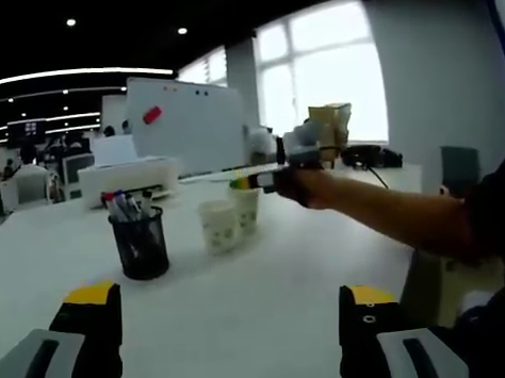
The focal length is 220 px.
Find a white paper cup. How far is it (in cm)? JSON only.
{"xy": [218, 215], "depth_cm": 37.2}
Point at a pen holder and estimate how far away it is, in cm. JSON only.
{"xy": [140, 241], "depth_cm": 30.2}
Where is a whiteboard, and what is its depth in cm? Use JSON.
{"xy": [197, 129], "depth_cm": 141.0}
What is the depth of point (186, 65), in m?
4.284
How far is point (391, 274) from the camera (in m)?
0.244
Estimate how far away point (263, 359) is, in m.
0.161
